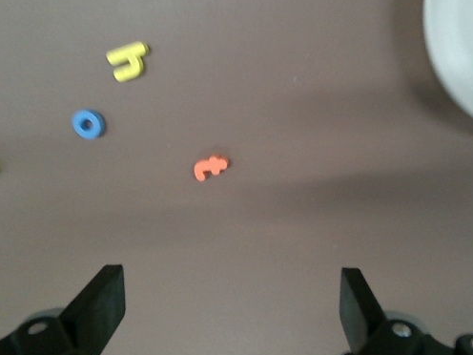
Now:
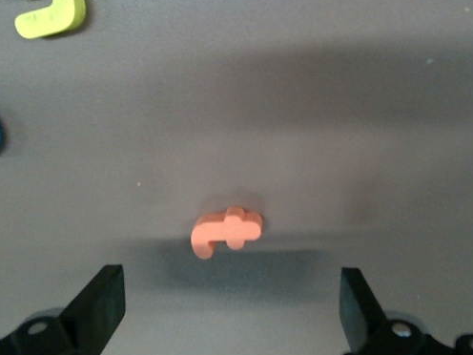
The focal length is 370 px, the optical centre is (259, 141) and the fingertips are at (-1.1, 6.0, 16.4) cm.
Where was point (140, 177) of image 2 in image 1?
[169, 142]
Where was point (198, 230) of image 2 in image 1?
[197, 165]
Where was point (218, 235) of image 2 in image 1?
[207, 167]
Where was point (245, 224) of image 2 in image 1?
[219, 161]
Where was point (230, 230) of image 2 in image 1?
[212, 164]
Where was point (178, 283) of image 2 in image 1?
[189, 196]
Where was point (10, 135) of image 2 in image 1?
[108, 126]
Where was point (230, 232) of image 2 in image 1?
[212, 166]
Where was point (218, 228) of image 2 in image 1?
[206, 164]
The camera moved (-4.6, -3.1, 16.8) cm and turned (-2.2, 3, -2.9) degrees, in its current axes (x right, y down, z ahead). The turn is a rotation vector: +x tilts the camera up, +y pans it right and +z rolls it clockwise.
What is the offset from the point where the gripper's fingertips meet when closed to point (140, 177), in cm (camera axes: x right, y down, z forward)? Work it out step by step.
Match in image 1: (169, 142)
Lens distortion: small
Without the rotation = (169, 142) rotated by (2.2, -3, 2.9) degrees = (149, 123)
Shift in y = 123 - 177 = -54 px
Pixels from centre = 123 - 141 = -18 px
Depth = (focal length × move down - pixels from centre × move ahead) / shift = (370 × (-3.1) - (-18) × 16.8) / (-54) = (-1147 - (-302.4)) / (-54) = -844.6 / (-54) = 15.6 cm
Right of the camera = (x - centre x) × depth / focal length = (140 - 259) × 15.6 / 370 = -5.0 cm
Down from the camera = (y - centre y) × depth / focal length = (177 - 141) × 15.6 / 370 = 1.5 cm
Offset = (right, down, depth) - fingertips = (-5.0, 1.5, 15.6) - (-1.1, 6.0, 16.4) = (-3.9, -4.5, -0.8) cm
Between the fingers? no
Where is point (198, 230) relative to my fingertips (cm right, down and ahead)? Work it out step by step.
Match in image 1: (197, 165)
Lens distortion: small
Without the rotation = (197, 165) rotated by (2.2, -3, 2.9) degrees = (176, 147)
Shift in y = 147 - 230 = -83 px
Pixels from centre = 147 - 141 = 6 px
Depth = (focal length × move down - pixels from centre × move ahead) / shift = (370 × (-3.1) - 6 × 16.8) / (-83) = (-1147 - 100.8) / (-83) = -1247.8 / (-83) = 15.0 cm
Right of the camera = (x - centre x) × depth / focal length = (198 - 259) × 15.0 / 370 = -2.5 cm
Down from the camera = (y - centre y) × depth / focal length = (230 - 141) × 15.0 / 370 = 3.6 cm
Offset = (right, down, depth) - fingertips = (-2.5, 3.6, 15.0) - (-1.1, 6.0, 16.4) = (-1.4, -2.4, -1.4) cm
Between the fingers? no
